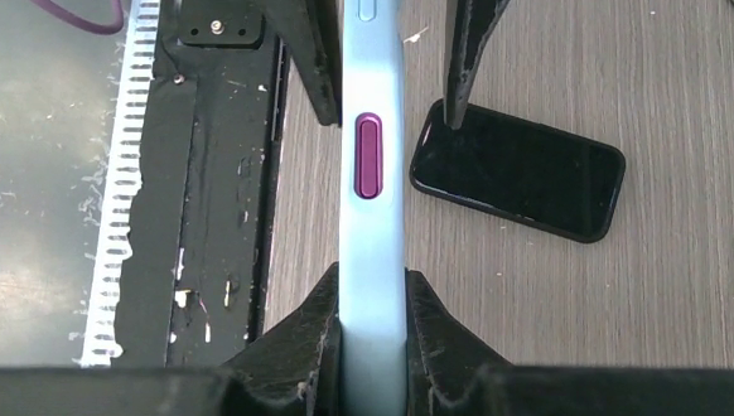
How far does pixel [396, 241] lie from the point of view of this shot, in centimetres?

10.3 centimetres or so.

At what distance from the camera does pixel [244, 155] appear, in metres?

I'd estimate 0.436 metres.

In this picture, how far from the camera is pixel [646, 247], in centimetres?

That's 39.0 centimetres.

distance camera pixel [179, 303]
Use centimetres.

Approximately 41.9 centimetres.

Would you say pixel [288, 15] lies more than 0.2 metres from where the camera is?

no

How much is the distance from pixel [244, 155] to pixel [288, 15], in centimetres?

About 30.8 centimetres apart.

